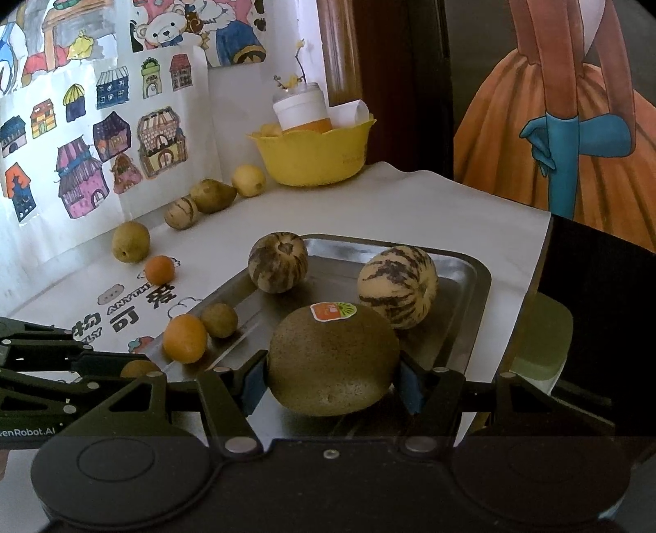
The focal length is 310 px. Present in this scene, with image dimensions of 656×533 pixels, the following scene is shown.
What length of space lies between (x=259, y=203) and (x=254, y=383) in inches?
15.05

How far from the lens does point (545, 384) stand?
1.449ft

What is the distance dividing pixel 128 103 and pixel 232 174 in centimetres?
21.8

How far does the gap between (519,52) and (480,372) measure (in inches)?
24.62

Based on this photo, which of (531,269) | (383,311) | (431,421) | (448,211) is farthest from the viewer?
(448,211)

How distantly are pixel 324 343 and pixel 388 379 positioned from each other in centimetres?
3.1

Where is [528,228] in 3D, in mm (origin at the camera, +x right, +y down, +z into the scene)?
(237, -66, 311)

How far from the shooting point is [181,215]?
390 mm

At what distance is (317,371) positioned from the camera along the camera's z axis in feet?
0.368

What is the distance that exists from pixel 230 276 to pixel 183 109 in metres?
0.316

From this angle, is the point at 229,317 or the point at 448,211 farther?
the point at 448,211

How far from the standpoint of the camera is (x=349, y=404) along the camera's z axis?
114 millimetres

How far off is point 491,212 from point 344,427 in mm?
332

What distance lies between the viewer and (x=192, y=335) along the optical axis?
191 mm

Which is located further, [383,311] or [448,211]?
[448,211]

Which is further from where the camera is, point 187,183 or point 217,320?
point 187,183

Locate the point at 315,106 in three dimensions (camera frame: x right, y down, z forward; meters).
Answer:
(-0.026, -0.269, 0.412)

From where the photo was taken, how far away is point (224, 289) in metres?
0.256

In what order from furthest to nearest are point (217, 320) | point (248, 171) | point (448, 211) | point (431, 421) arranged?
point (248, 171), point (448, 211), point (217, 320), point (431, 421)

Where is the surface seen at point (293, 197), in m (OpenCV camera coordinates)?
(-0.058, -0.129, 0.451)

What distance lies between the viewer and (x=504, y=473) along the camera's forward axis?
42 mm

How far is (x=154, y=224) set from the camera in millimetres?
426

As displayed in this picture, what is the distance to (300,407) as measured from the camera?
0.384 feet
